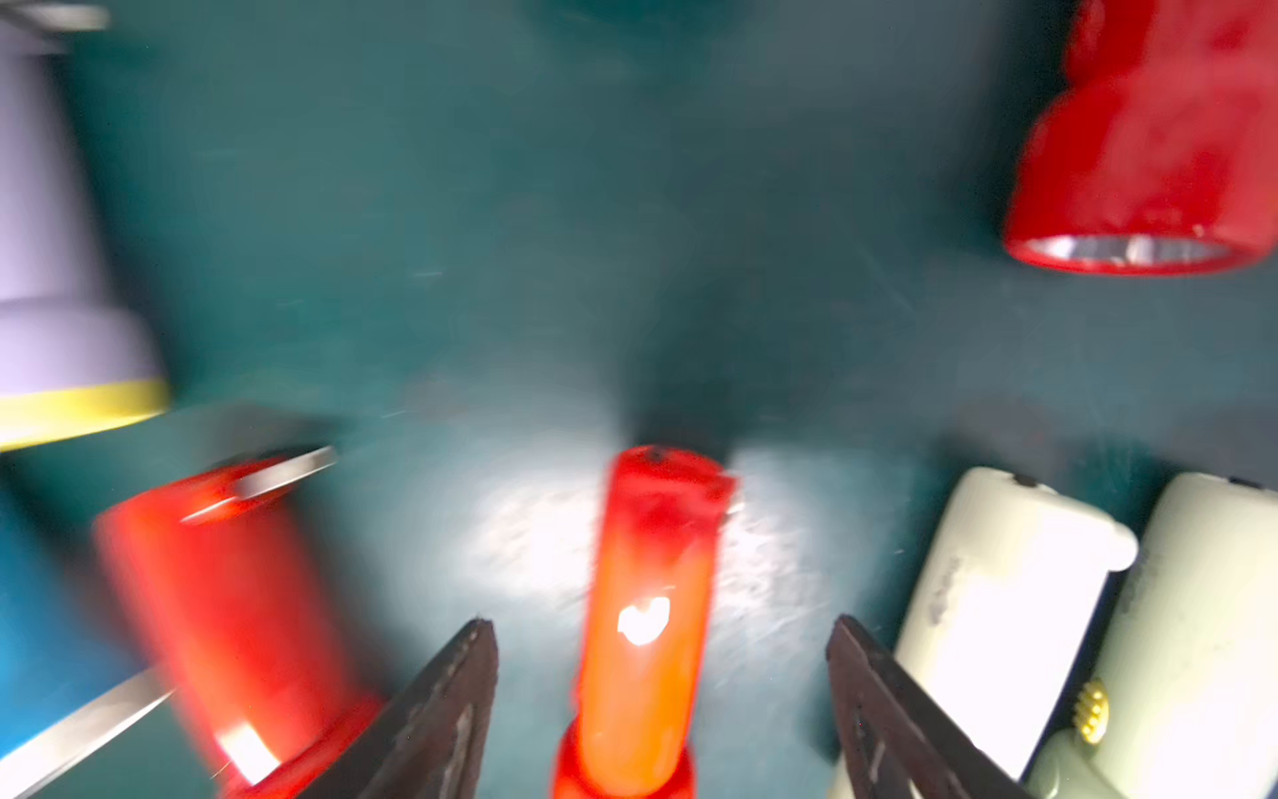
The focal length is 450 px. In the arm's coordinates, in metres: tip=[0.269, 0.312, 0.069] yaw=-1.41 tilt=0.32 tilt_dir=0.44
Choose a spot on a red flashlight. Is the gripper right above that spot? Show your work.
Red flashlight: pixel (215, 580)
Where the gripper would land: (662, 593)
Offset right in the picture ≈ -0.132 m
Offset up in the picture ≈ -0.008 m, after correcting for the viewing angle (in raw pixels, the point is above the landing spot)
Picture right, in the arm's axes = (cos(yaw), sin(yaw)) = (cos(-1.41), sin(-1.41)) = (0.160, -0.987)
Picture up, in the arm's axes = (-sin(yaw), cos(yaw)) = (0.987, 0.160)
Move = offset right × picture right + offset up × picture up = -0.132 × (0.160, -0.987) + (-0.008) × (0.987, 0.160) = (-0.029, 0.129) m
Goal = tip + move = (0.269, 0.312) + (-0.029, 0.129) = (0.240, 0.441) m
Distance to move = √((-0.029)² + 0.129²) = 0.132 m
Lined up (within 0.02 m)? 0.132 ≥ 0.02, so no
